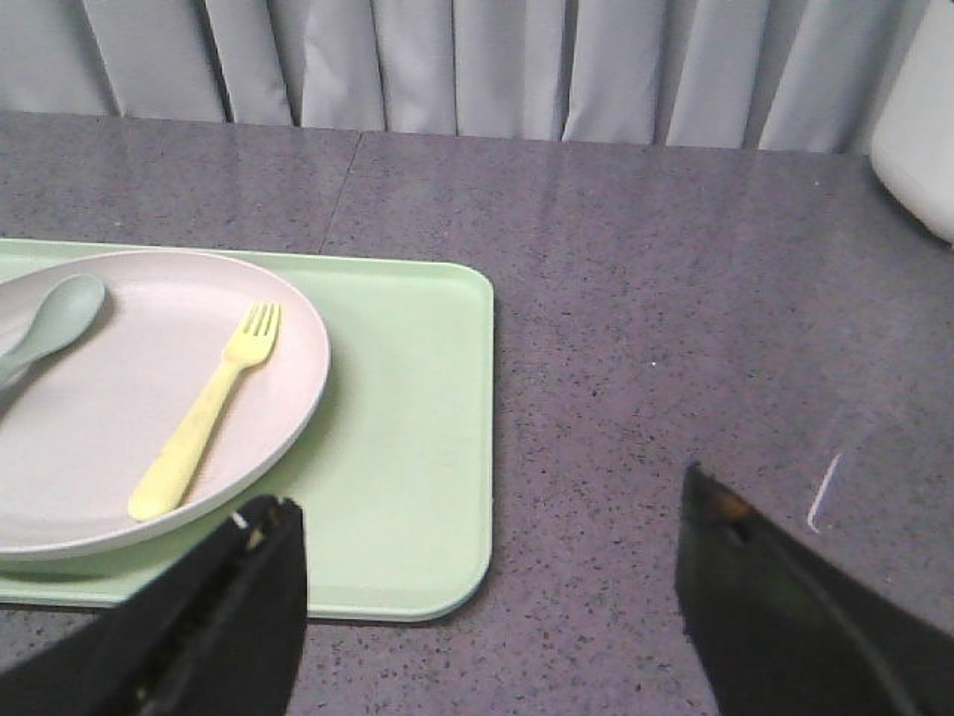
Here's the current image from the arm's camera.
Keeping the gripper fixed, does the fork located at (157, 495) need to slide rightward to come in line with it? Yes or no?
yes

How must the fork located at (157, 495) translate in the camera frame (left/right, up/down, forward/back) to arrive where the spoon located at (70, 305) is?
left 3.6 inches; up 3.7 inches; forward 3.7 inches

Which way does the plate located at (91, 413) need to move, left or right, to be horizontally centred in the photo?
right

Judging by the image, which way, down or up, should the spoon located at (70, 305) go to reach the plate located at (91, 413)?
down

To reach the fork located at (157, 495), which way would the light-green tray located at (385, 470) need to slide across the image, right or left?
left

